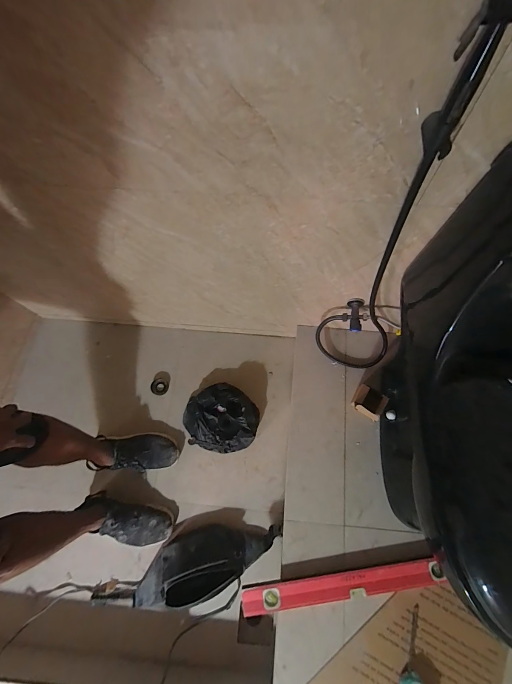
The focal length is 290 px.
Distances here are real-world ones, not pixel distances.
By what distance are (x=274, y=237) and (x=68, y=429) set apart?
0.680 meters

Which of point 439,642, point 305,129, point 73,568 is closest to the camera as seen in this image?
point 305,129

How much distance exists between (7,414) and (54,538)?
0.336 metres

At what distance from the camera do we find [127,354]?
1108 mm

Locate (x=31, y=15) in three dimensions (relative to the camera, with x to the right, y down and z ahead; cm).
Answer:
(-24.8, -36.1, 35.3)

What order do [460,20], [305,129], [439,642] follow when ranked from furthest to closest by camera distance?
[439,642] → [305,129] → [460,20]

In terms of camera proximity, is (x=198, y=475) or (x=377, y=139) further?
(x=198, y=475)

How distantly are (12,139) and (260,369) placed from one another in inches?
32.07

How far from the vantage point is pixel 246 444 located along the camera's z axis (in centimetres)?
96.5

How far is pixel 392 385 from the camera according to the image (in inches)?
34.21

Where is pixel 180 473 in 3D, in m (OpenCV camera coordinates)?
(-0.244, 0.442, 0.974)

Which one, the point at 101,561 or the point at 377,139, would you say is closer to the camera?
the point at 377,139

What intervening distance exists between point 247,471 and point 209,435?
0.573ft

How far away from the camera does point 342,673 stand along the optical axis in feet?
2.200

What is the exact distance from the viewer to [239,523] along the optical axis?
2.948 feet

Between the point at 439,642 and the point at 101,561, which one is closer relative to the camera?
the point at 439,642

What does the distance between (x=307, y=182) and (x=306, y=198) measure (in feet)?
0.112

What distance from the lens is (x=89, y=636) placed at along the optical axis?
79.4cm

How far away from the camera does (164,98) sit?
0.405 m

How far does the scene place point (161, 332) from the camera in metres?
1.126

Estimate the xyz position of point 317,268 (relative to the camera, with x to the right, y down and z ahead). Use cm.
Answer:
(15.2, -17.4, 70.6)

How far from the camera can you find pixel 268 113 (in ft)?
1.326

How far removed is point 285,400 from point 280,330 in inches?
10.00
